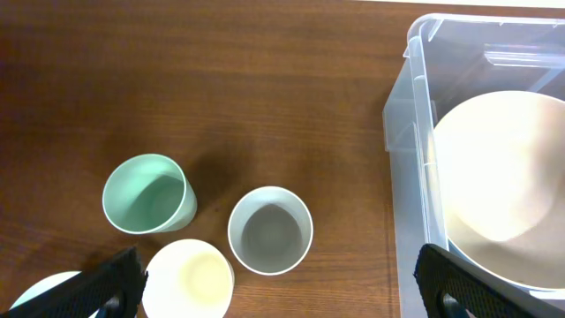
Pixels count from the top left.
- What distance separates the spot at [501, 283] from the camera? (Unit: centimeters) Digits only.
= 6.7
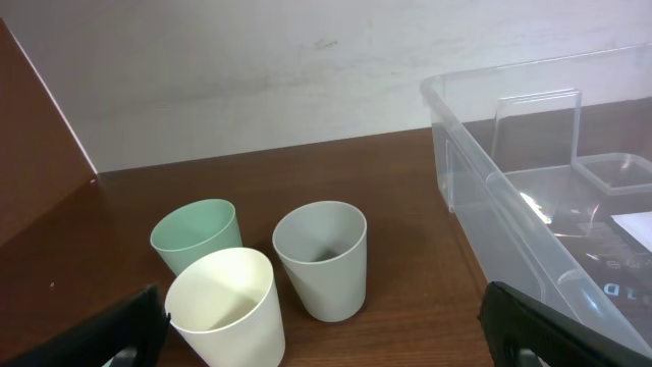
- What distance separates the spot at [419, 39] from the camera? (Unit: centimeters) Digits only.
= 54.4
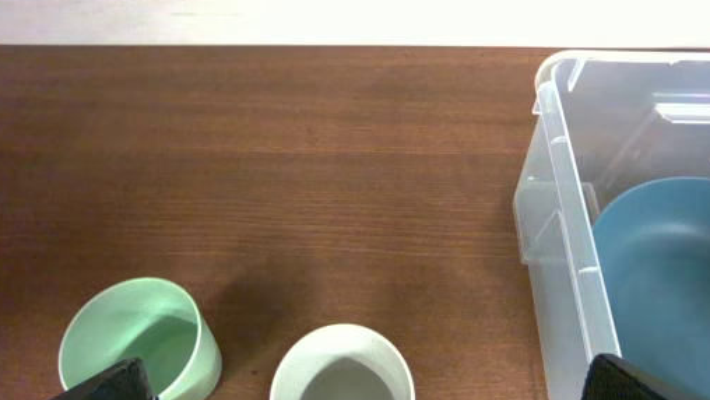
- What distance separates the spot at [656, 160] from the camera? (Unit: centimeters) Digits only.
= 34.0
